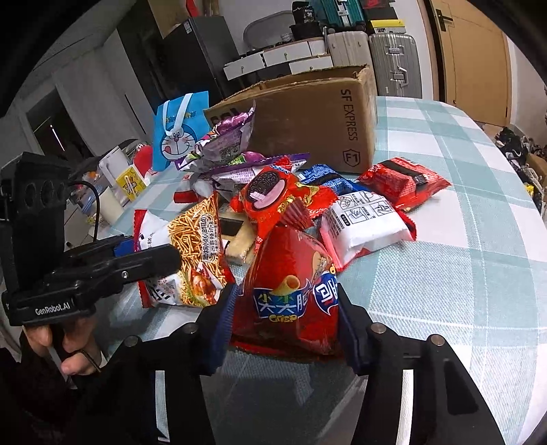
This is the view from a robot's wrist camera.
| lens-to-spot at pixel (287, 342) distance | 10 centimetres |
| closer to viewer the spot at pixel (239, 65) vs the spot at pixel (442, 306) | the spot at pixel (442, 306) |
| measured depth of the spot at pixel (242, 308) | 10 centimetres |
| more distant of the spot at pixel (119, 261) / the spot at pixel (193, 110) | the spot at pixel (193, 110) |
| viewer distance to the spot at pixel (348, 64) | 125 centimetres |
